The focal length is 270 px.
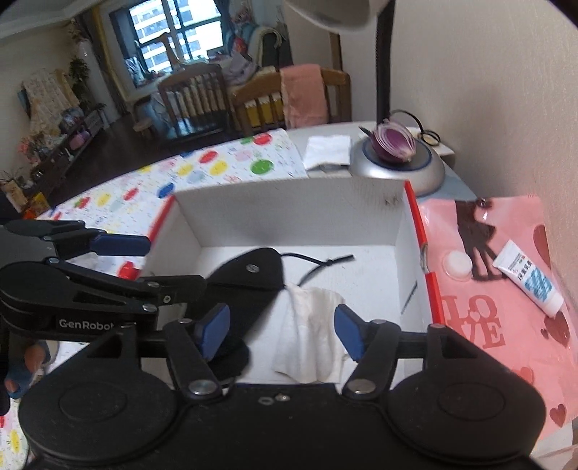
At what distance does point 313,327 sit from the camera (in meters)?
0.235

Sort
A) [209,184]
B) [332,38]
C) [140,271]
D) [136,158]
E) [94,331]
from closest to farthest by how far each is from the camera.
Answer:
[94,331], [140,271], [209,184], [332,38], [136,158]

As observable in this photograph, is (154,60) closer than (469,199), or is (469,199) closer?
(469,199)

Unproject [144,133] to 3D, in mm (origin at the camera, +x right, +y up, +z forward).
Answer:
(-1694, 1364, 2751)

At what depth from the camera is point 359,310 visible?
292 millimetres

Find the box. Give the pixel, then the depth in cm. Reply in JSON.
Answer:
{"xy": [289, 213], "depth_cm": 31.9}

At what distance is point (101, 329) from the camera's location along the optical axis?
0.100 meters

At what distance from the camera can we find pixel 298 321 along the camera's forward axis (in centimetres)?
23.5

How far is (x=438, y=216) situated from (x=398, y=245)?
0.265 feet

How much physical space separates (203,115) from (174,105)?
0.806 feet

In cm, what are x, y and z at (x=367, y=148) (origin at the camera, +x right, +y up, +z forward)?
(14.6, 17.0, 43.7)

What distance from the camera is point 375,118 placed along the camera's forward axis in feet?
2.593

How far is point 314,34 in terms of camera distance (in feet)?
4.924

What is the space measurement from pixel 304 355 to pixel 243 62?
6.405 feet

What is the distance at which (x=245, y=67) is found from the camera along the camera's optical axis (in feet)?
5.052

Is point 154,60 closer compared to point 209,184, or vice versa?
point 209,184

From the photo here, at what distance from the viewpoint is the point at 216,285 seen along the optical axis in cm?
32.7

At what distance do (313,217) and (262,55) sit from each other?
1846 mm
